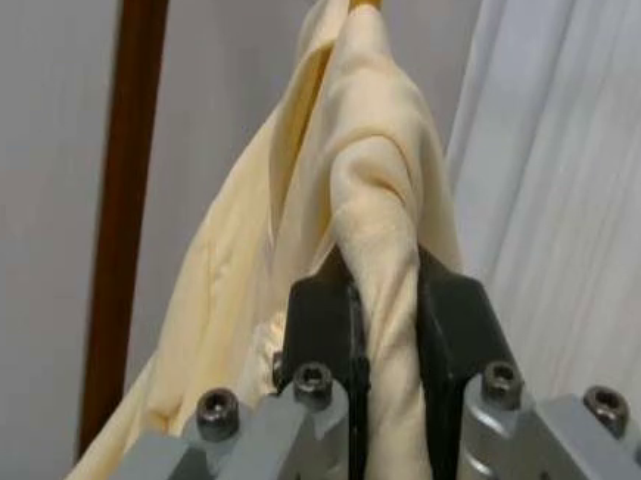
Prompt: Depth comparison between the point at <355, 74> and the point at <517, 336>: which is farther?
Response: the point at <517, 336>

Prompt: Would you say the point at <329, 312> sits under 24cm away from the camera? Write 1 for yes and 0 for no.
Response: 1

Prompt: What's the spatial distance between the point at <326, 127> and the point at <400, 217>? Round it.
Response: 3cm

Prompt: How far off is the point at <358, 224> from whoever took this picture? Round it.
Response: 12cm

